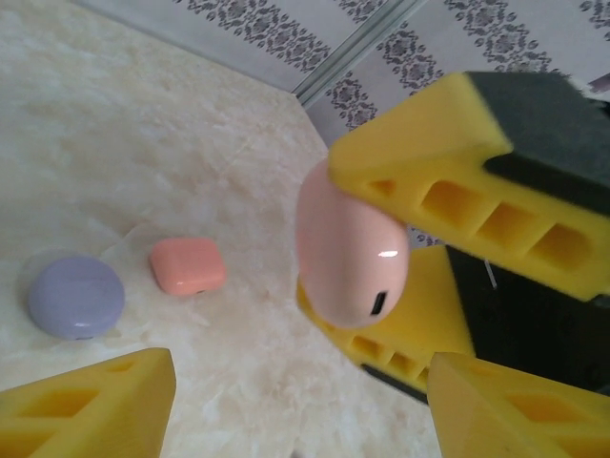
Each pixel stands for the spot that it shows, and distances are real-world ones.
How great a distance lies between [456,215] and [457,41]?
710 mm

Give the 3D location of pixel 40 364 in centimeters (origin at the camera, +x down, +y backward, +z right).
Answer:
(6.8, -19.3, -13.4)

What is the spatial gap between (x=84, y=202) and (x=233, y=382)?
168 millimetres

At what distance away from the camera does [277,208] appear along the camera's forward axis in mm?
460

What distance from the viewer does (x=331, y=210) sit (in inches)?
3.66

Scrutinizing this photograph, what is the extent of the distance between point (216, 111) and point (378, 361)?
423 mm

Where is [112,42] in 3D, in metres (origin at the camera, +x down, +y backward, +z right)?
(-0.197, -0.386, -0.193)

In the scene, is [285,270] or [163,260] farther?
[285,270]

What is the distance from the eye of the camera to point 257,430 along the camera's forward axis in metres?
0.270

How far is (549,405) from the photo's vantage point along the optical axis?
68 mm

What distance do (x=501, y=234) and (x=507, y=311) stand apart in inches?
2.90

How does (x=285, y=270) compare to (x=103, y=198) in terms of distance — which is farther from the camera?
(x=285, y=270)

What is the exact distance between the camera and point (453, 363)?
82mm

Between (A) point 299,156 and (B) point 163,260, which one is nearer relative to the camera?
(B) point 163,260

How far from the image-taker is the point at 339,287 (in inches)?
3.73

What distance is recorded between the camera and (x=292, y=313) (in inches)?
14.68

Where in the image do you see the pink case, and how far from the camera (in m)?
[348, 253], 0.089 m

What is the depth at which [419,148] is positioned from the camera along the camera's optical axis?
75 mm
